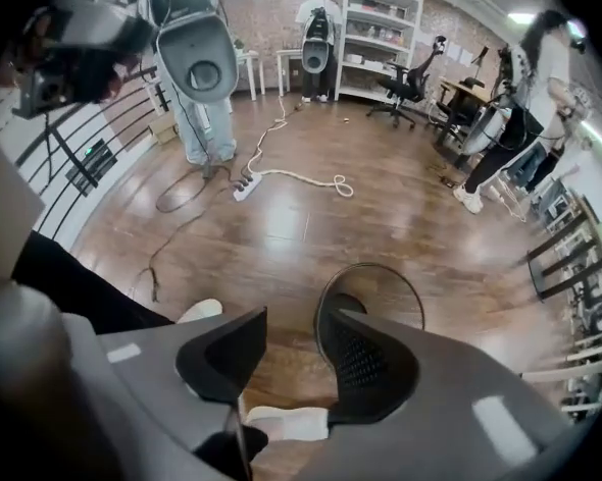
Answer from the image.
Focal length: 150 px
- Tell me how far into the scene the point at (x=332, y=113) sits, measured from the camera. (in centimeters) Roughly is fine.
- 135 cm
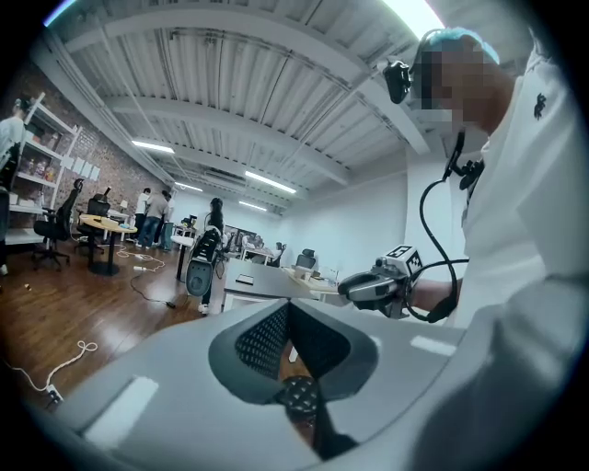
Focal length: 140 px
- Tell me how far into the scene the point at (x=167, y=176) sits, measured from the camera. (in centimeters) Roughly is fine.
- 366 cm
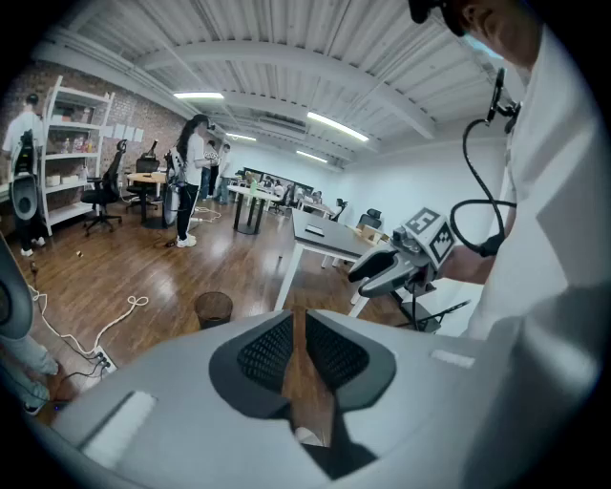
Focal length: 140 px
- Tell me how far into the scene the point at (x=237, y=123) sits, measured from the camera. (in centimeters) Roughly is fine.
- 336 cm
